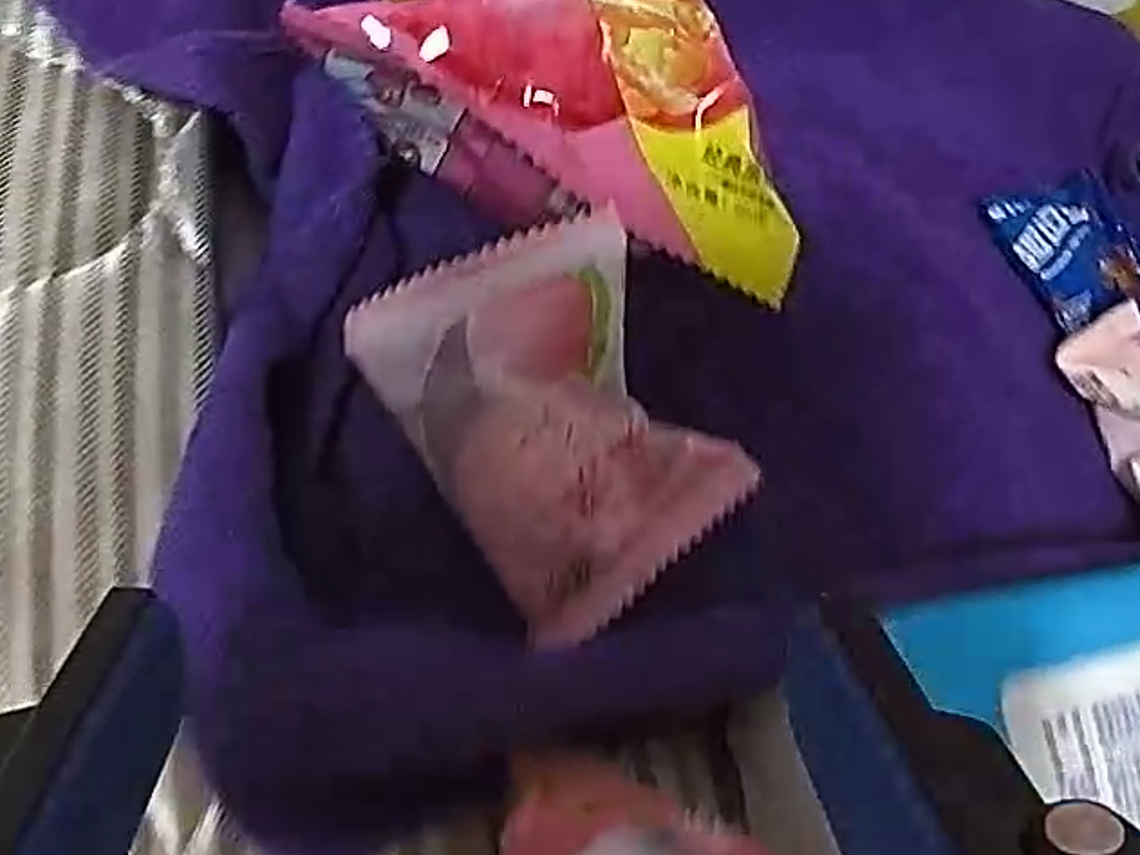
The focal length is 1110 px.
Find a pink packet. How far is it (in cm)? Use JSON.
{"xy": [499, 360], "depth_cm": 19.1}
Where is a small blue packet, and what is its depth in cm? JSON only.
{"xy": [1070, 246], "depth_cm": 29.8}
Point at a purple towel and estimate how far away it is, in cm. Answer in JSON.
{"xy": [369, 687], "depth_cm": 15.6}
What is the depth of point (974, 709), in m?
0.16
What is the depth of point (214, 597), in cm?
15.6
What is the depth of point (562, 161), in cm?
19.9
